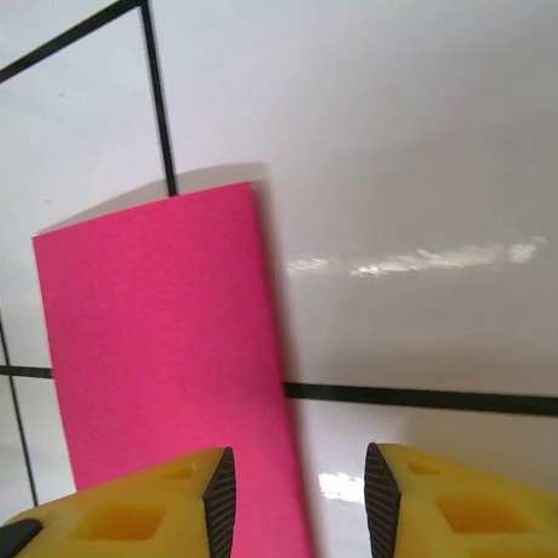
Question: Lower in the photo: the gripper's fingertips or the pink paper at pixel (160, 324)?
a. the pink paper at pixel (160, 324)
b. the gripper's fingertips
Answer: b. the gripper's fingertips

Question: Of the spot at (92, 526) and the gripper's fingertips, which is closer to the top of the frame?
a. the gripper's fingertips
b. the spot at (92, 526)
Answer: a. the gripper's fingertips

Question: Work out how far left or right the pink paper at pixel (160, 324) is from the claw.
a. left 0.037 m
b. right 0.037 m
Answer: a. left 0.037 m

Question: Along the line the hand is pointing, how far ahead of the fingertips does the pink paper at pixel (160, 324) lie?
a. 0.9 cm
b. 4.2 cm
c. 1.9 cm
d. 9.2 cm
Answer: b. 4.2 cm

